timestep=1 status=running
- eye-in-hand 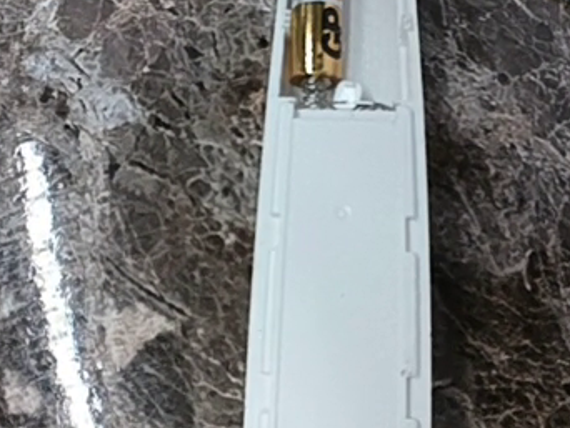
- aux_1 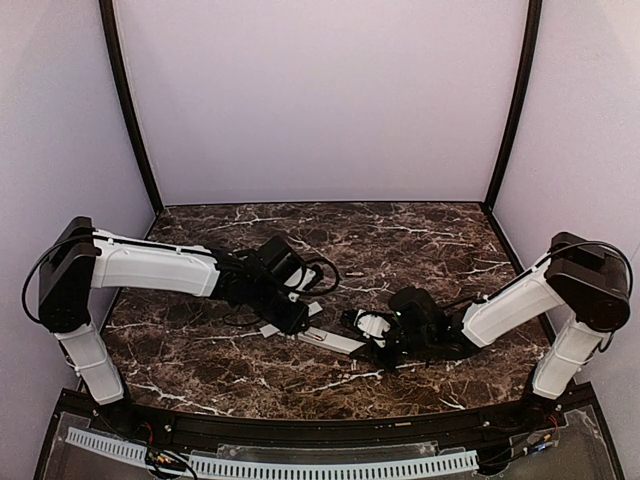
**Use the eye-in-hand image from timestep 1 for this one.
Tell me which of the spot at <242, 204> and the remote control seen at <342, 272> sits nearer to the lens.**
the remote control seen at <342, 272>

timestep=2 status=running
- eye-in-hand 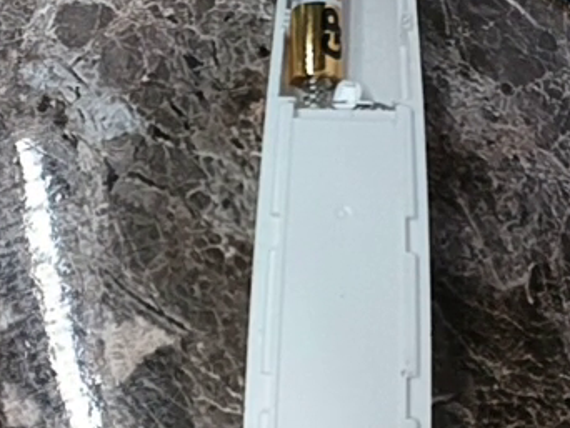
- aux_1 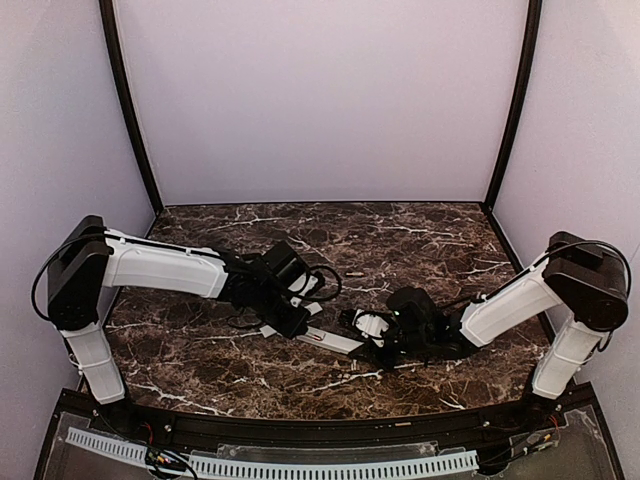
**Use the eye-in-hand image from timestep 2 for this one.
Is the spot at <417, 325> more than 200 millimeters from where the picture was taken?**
nope

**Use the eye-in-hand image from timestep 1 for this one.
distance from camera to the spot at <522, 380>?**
106 millimeters

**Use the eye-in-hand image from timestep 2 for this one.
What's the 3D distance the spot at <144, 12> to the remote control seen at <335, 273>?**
91 millimeters

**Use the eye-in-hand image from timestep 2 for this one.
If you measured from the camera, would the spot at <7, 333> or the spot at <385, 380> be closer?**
the spot at <385, 380>

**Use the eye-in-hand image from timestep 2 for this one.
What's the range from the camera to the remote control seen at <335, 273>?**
90 millimeters

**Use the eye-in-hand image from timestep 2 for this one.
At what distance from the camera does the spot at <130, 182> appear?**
124 millimeters

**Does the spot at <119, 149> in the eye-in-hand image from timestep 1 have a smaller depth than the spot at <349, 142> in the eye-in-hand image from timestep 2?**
nope

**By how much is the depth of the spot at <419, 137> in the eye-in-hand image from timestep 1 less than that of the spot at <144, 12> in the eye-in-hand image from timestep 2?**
41 millimeters

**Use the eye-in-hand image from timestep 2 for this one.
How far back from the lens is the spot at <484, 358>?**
107 millimeters

